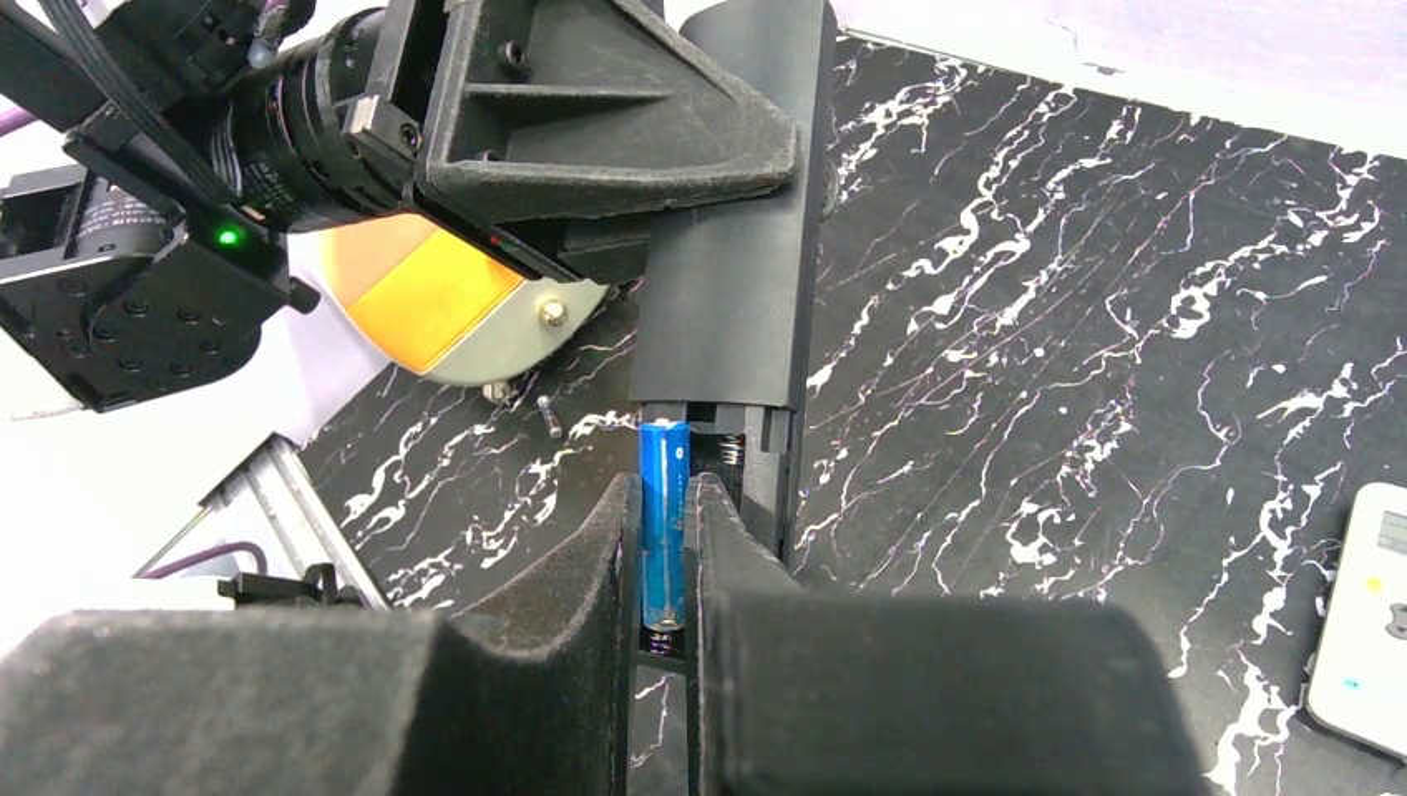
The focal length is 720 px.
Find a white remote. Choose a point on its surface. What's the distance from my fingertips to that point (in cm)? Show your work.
Where the fingertips would meet: at (666, 490), depth: about 14.9 cm
White remote: at (1369, 622), depth: about 34.3 cm
Forward = object depth - fingertip depth = 34.3 - 14.9 = 19.4 cm
Right of the fingertips: about 32.8 cm
Down from the fingertips: about 8.7 cm
Total distance = sqrt(forward^2 + right^2 + down^2) = sqrt(19.4^2 + 32.8^2 + 8.7^2) = 39.1 cm
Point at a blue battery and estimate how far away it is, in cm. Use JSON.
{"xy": [662, 473], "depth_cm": 13.9}
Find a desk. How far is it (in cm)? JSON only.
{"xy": [1062, 297], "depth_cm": 51.5}
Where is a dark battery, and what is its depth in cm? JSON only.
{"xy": [551, 415], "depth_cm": 61.2}
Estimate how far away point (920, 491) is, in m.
0.474
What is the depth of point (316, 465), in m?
0.679
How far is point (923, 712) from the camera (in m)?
0.031
